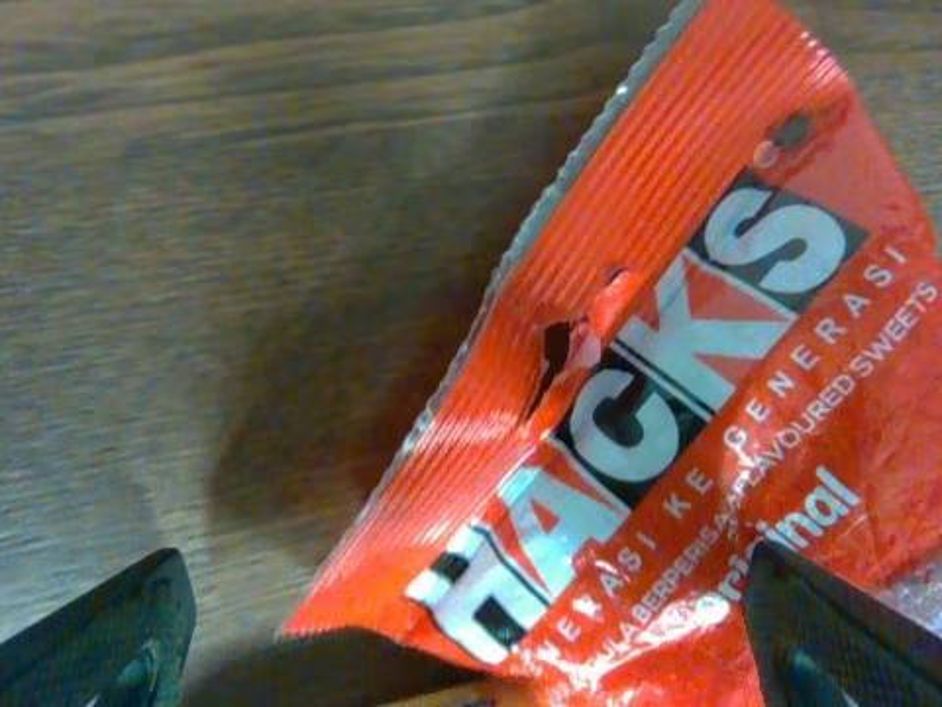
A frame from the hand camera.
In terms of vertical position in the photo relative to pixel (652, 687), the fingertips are further up.
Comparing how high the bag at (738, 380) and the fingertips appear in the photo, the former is higher.
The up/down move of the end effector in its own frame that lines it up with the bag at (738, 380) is 3.0 centimeters up.
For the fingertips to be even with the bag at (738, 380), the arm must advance 0.8 centimeters.
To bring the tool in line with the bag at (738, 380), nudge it right.
